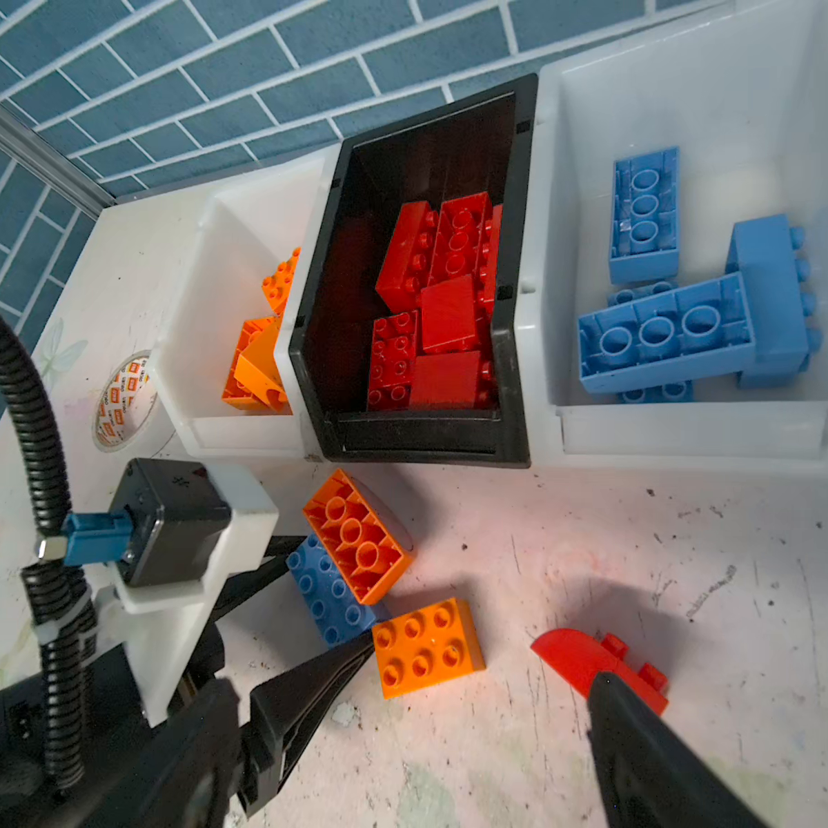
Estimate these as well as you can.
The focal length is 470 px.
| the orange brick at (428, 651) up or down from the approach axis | down |
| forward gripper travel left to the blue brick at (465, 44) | 38 cm |
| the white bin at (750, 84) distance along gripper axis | 20 cm |
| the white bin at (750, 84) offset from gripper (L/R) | right by 16 cm |
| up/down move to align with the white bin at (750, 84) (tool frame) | up by 13 cm |
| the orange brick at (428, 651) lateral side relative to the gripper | right |
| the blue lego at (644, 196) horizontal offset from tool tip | right by 13 cm |
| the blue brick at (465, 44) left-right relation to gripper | right |
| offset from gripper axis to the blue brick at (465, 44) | right by 5 cm, up by 17 cm |
